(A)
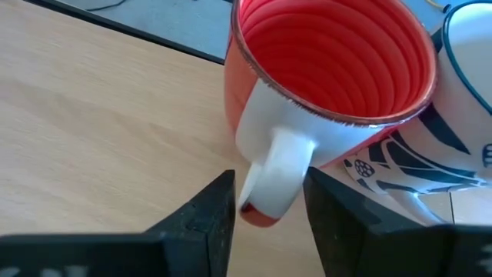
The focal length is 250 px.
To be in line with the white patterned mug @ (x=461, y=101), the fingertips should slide 7cm right.
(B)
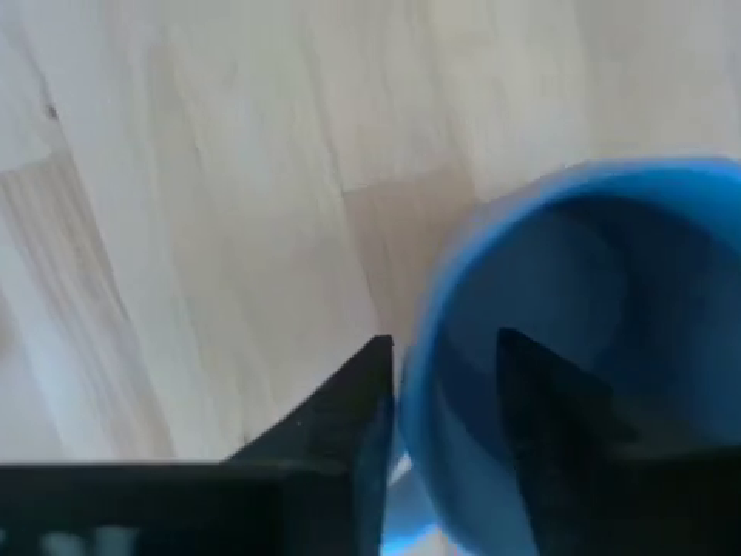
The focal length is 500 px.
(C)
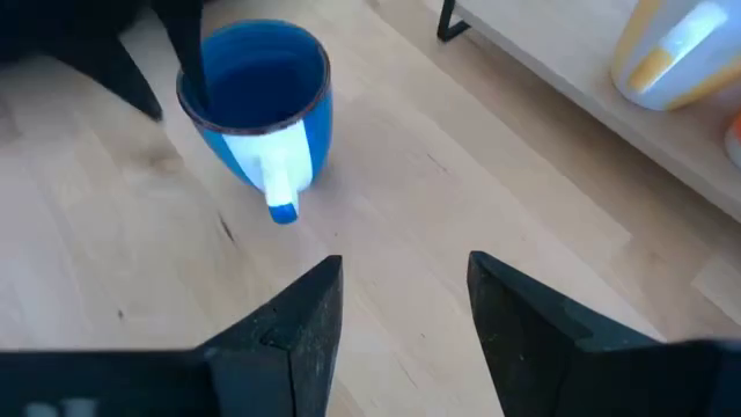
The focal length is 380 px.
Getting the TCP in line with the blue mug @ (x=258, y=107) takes 9cm left and 3cm up.
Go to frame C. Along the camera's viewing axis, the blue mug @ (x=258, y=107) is 27cm out.
